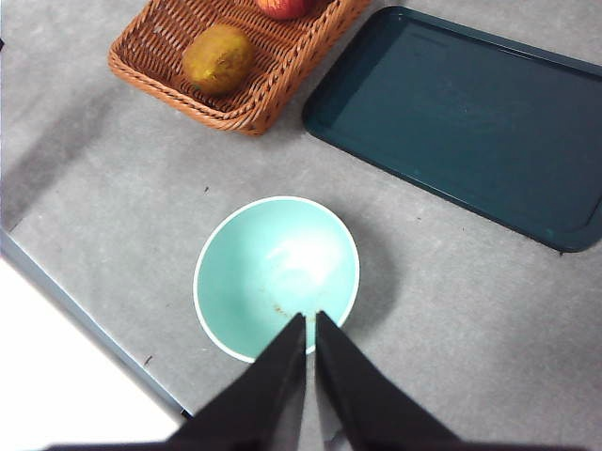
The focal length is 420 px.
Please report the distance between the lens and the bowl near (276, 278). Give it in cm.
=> 35.2 centimetres
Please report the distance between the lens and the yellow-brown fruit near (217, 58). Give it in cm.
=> 39.2 centimetres
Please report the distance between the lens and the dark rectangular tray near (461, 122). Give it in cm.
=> 36.4 centimetres
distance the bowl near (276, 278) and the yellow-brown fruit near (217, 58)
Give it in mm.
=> 210 millimetres
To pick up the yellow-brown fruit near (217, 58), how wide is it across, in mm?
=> 69 millimetres
